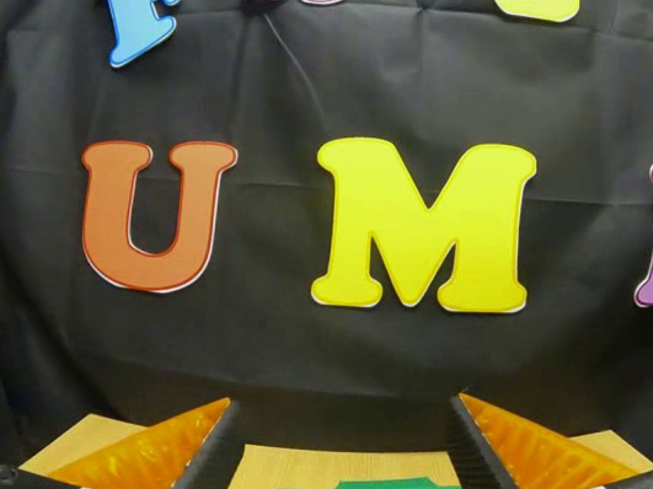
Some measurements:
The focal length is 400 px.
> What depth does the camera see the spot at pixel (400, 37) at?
roughly 18.6in
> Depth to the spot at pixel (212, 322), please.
roughly 22.0in
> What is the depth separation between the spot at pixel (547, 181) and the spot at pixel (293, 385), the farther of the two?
roughly 3.0in
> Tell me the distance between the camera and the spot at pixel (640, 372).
roughly 19.0in
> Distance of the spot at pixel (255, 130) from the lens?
roughly 20.5in
